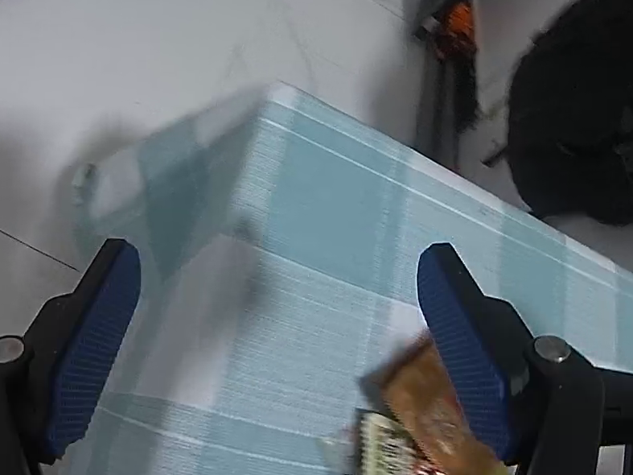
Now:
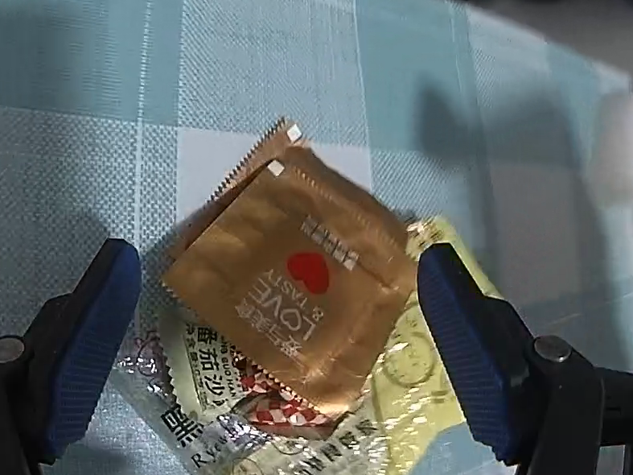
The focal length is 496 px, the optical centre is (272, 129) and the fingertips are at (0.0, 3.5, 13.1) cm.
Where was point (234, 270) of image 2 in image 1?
[421, 395]
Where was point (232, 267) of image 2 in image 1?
[420, 393]
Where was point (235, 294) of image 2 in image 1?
[421, 410]
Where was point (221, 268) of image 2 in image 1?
[414, 393]
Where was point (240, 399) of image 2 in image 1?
out of view
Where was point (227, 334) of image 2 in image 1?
[414, 435]
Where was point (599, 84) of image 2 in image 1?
out of view
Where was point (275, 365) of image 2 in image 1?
[438, 458]
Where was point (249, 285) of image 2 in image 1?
[429, 405]
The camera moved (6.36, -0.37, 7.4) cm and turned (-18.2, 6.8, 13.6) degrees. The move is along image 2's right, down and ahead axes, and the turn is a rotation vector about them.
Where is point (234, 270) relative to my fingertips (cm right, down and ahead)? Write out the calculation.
Same point in image 1: (421, 395)
Lens distortion: too large to triangulate
Estimated depth ≈ 12.5 cm
Right of the camera ≈ -1.0 cm
Down from the camera ≈ 3.7 cm
Offset = (right, down, depth) − fingertips = (-1.0, 3.7, 12.5) − (0.0, 3.5, 13.1) = (-1.0, 0.2, -0.6) cm
Between the fingers? yes
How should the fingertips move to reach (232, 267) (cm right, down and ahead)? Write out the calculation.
Same point in image 1: (420, 393)
Lens distortion: too large to triangulate
Estimated depth ≈ 12.5 cm
Right of the camera = (x − centre x) × depth ÷ focal length = (232 − 272) × 12.5 ÷ 496 = -1.0 cm
Down from the camera = (y − centre y) × depth ÷ focal length = (267 − 129) × 12.5 ÷ 496 = 3.5 cm
Offset = (right, down, depth) − fingertips = (-1.0, 3.5, 12.5) − (0.0, 3.5, 13.1) = (-1.0, 0.0, -0.6) cm
Between the fingers? yes
